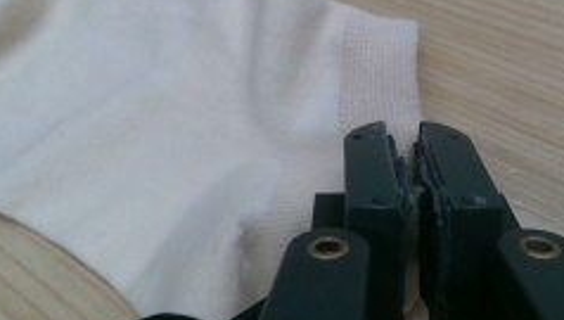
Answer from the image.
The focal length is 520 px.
Operator: Could you estimate how far the spot at pixel x=188, y=55 is from the camera? (in centimetres)
Robot: 12.8 cm
Operator: checking depth order, the spot at pixel x=446, y=278 or the spot at pixel x=3, y=98 nearer the camera?
Robot: The spot at pixel x=446, y=278
Operator: How far apart are the spot at pixel x=446, y=278 and the spot at pixel x=143, y=105 in real space, point to point? (in centimetres)
Robot: 7.8 cm
Operator: In this image, which is closer: the spot at pixel x=460, y=288 or the spot at pixel x=143, y=105?
Robot: The spot at pixel x=460, y=288
